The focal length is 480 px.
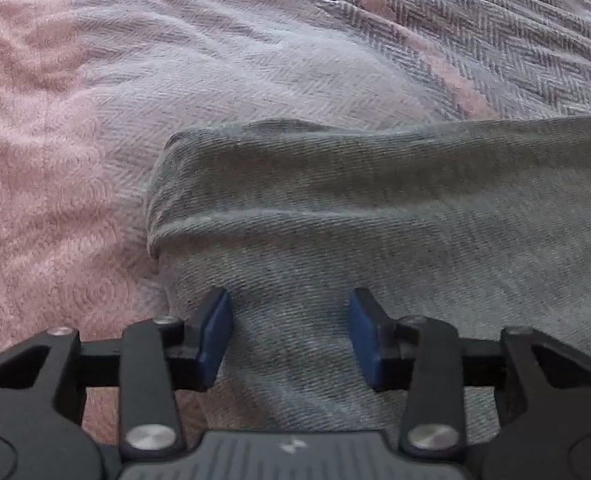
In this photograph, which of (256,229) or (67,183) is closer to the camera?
(256,229)

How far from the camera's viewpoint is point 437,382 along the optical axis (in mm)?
80

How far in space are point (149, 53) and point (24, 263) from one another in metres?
0.19

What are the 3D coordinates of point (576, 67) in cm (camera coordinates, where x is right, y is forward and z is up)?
(27.1, 38.2, 15.7)

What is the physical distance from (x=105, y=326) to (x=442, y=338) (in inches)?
6.17

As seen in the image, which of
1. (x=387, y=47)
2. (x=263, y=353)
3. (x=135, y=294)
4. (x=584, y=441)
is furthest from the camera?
(x=387, y=47)

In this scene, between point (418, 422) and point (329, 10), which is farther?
point (329, 10)

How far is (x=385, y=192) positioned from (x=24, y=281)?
0.578 feet

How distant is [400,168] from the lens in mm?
211

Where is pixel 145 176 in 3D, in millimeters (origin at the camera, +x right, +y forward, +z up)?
(-81, 251, 33)

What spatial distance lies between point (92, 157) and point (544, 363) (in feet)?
0.81

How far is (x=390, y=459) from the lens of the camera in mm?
61

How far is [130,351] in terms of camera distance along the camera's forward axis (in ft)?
0.29

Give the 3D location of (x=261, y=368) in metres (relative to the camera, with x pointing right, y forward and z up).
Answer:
(-0.012, 0.167, -0.046)

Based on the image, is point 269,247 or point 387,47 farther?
point 387,47

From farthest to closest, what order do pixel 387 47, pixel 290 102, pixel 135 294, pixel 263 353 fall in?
pixel 387 47 > pixel 290 102 > pixel 135 294 > pixel 263 353

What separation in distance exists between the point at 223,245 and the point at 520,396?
13.2 cm

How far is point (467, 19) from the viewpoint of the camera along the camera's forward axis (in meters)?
0.41

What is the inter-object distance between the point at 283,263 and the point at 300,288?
0.01m

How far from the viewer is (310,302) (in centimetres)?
18.0

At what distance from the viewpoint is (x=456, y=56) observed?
1.245 feet

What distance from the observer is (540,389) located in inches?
2.81

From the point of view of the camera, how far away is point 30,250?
0.22 meters
